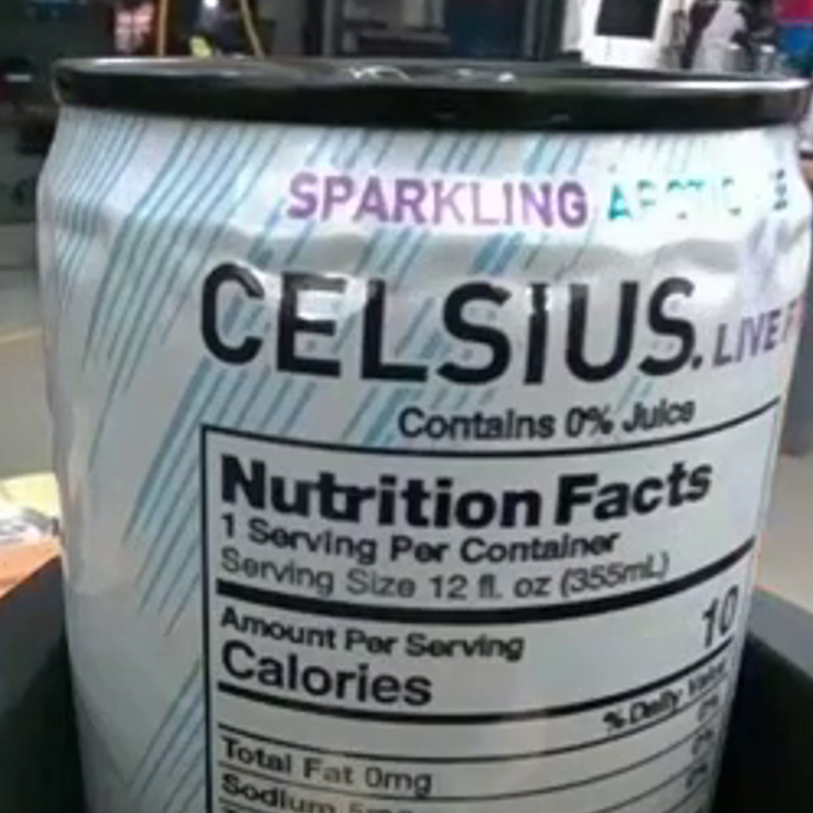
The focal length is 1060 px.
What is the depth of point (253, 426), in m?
0.067
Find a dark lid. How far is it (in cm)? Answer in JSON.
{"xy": [429, 96], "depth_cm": 6.2}
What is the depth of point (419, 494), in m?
0.066
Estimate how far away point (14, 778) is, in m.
0.073
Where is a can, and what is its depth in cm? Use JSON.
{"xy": [422, 275], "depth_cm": 6.2}
